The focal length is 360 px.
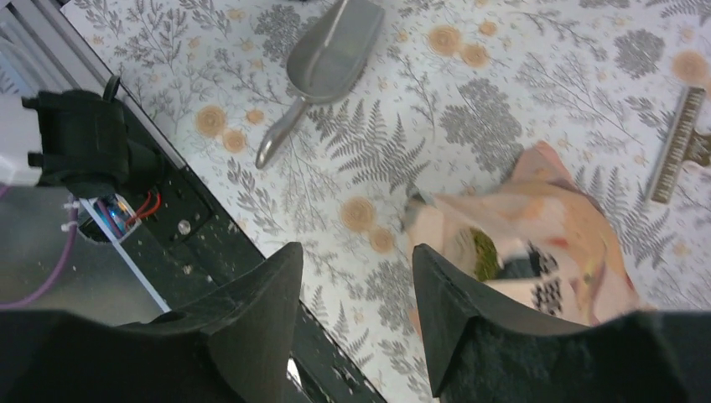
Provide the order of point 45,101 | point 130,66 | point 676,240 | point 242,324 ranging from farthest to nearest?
point 130,66 > point 676,240 > point 45,101 > point 242,324

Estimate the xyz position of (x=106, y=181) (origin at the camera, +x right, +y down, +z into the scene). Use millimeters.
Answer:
(-231, -22, 329)

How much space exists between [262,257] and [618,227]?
16.12 inches

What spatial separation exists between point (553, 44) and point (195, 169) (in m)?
0.459

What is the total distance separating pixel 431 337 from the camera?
0.360 feet

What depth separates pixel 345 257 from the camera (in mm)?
419

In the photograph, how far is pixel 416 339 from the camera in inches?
15.96

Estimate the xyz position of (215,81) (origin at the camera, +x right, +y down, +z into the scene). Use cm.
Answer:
(-17.9, -15.5, 45.1)

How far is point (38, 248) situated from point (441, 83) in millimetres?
528

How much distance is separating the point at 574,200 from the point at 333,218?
0.807ft

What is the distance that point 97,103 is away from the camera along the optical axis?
32.2cm

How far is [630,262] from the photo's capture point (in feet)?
1.322

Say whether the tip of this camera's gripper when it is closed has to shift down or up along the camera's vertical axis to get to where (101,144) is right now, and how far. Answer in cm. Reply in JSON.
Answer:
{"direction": "up", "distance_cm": 7.2}

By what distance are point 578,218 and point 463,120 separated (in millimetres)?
178

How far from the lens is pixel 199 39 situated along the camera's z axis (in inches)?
18.04

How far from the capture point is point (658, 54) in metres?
0.427

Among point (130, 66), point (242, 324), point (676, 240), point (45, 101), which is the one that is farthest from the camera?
point (130, 66)

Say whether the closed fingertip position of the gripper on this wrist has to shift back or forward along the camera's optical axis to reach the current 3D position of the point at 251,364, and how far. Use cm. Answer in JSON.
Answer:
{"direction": "back", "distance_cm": 6.9}

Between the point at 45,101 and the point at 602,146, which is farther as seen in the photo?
the point at 602,146

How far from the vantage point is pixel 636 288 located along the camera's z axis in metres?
0.400

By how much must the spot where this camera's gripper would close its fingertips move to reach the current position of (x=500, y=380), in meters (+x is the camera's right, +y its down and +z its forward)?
(0.024, 0.010, -0.091)

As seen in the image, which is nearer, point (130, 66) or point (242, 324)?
point (242, 324)

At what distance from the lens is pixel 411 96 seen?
1.430 feet

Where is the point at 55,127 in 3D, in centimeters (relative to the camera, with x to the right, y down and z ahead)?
(-25.1, -6.5, 29.6)

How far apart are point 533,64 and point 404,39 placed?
0.158 metres

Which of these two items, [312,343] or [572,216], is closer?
[572,216]

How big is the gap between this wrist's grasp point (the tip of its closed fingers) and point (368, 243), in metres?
0.272
